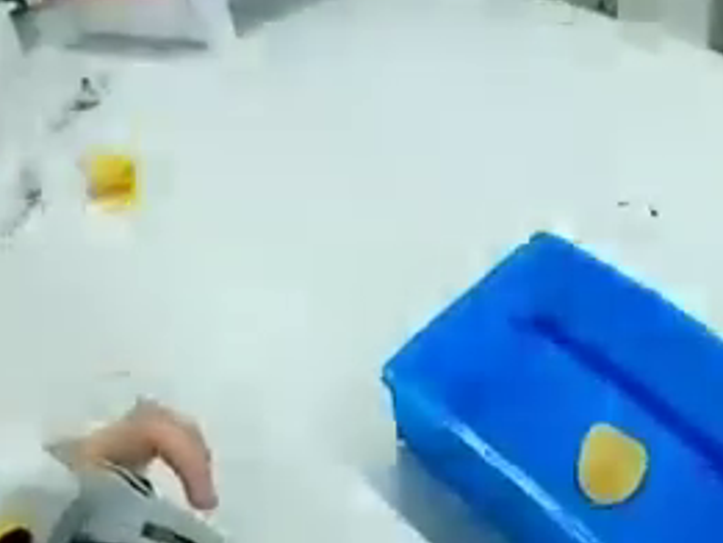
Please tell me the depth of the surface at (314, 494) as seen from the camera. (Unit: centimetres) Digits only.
35.1

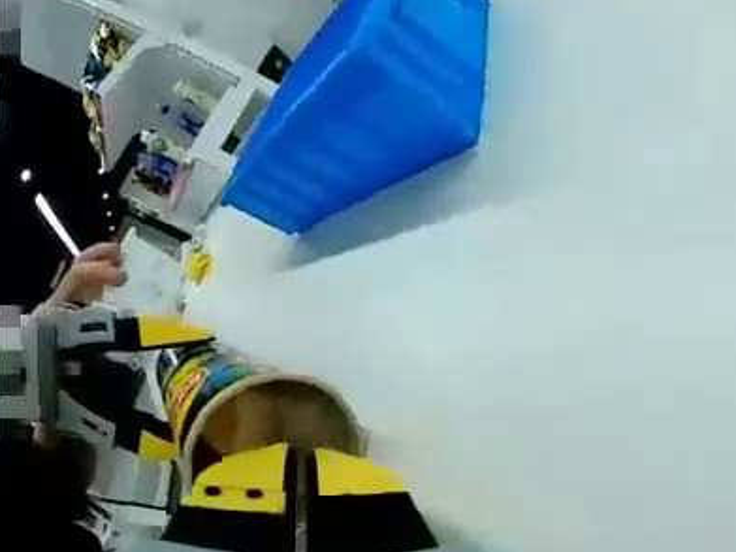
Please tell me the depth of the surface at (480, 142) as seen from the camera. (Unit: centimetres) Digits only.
18.0

